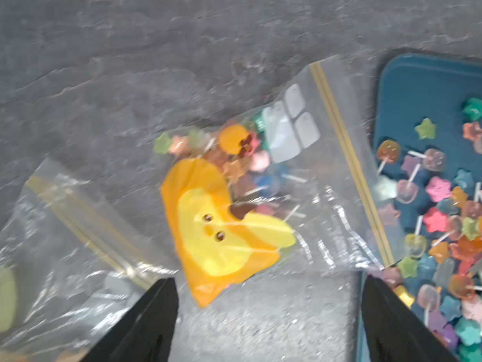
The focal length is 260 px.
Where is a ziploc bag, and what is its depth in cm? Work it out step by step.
Position in the image: (274, 194)
Opposite edges: (170, 228), (373, 156)
Span in the image = √((373 - 170)² + (228 - 156)²) = 215 px
Actual span ≈ 19.6 cm
Depth = focal length · actual span / span in the image = 260 · 19.6 / 215 = 23.7 cm
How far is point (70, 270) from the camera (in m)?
0.262
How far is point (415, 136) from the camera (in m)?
0.294
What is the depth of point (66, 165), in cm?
27.1
